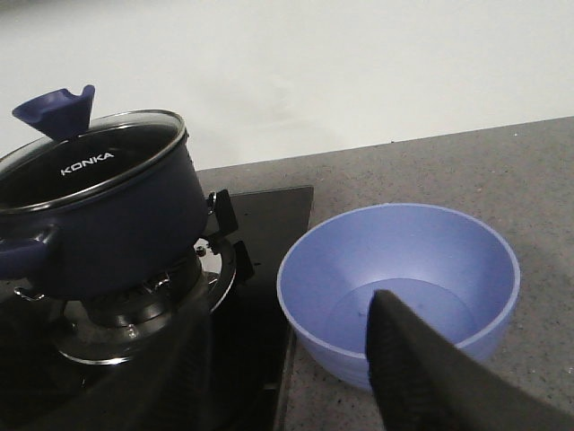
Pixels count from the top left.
To drag the handle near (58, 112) toward the centre of the photo, which way should it be pulled, right or left?
right

Which edge of the photo, left or right, is the pot near (102, 201) nearer to?
left

